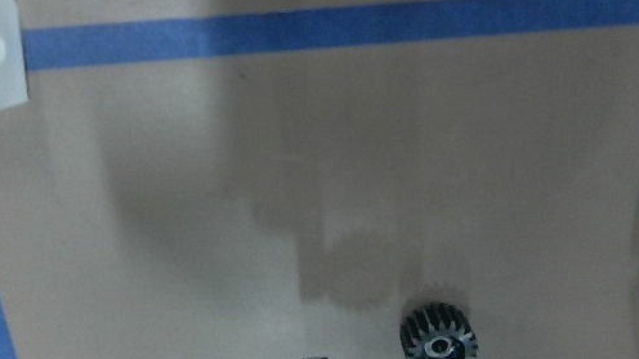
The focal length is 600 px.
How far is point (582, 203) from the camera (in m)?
0.17
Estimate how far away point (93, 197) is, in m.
0.16
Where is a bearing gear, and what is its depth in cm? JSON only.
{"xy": [437, 332], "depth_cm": 17.6}
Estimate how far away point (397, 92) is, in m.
0.16
